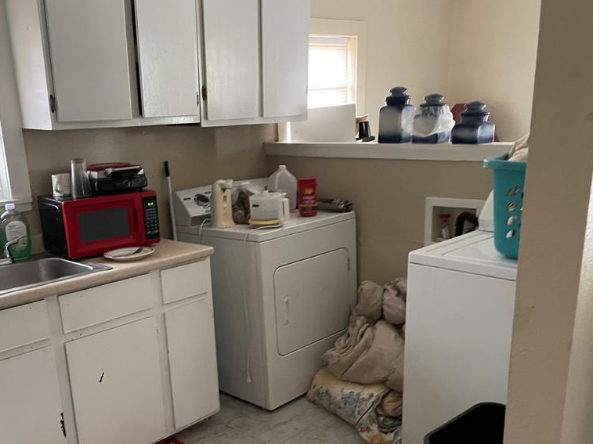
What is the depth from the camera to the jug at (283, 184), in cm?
351.1
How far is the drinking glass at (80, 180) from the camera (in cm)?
270.3
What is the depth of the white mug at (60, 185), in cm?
270.9
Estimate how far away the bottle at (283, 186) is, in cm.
351.1
